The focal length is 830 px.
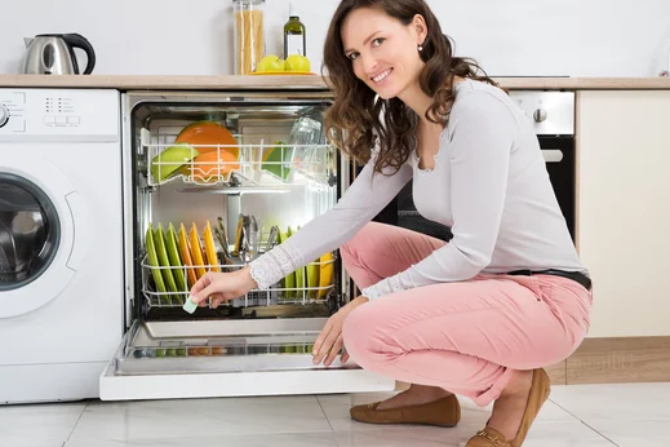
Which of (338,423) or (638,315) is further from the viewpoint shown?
(638,315)

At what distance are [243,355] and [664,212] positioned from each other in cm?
140

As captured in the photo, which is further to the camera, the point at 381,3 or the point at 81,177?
the point at 81,177

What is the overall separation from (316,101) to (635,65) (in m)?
1.47

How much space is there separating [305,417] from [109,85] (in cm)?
104

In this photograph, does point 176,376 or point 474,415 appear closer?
point 176,376

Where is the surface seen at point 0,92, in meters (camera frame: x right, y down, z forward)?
(-0.91, -0.36, 2.23)

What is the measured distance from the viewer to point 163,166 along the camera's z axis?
2.43 meters

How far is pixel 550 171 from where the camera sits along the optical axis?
2480 mm

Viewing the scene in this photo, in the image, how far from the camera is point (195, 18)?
2.97m

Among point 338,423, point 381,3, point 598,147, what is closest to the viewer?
point 381,3

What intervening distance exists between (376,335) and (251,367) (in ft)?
1.13

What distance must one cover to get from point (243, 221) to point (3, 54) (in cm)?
108

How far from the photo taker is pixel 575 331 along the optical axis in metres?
1.81

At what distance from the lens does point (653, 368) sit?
2.56 metres

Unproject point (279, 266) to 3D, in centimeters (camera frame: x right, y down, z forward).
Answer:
(-13, 10, 196)

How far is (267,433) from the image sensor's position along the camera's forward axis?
2036mm

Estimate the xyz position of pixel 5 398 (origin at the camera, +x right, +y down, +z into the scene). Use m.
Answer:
(-0.91, 0.48, 2.27)

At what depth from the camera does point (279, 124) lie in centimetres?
275

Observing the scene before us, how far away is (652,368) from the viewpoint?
2.56 meters

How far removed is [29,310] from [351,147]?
0.97m

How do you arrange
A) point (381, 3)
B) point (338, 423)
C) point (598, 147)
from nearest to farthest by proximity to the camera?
point (381, 3) → point (338, 423) → point (598, 147)

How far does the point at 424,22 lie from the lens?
1.79m
